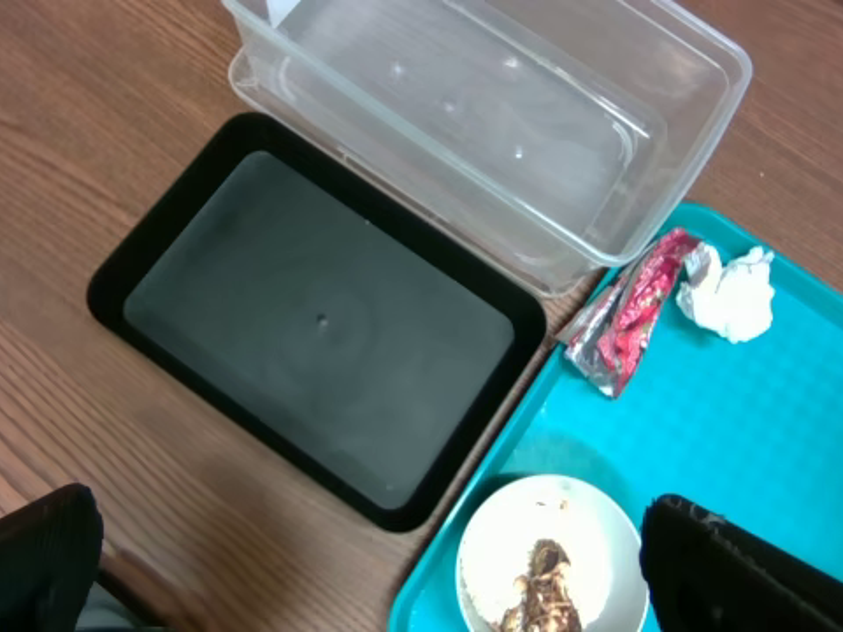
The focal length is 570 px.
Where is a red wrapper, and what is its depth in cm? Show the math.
Pixel: (605, 336)
Opposite edges: (584, 373), (680, 228)
Size in the image = √((680 − 584)² + (373 − 228)²) = 174 px
Actual size ≈ 12.9 cm
Distance from the camera = focal length × actual size ÷ size in the image = 570 × 12.9 ÷ 174 = 42.3 cm
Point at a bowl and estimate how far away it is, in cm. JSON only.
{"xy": [545, 508], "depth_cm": 38.4}
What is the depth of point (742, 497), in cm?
40.7
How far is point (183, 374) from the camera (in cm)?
40.0
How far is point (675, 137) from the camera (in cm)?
42.3
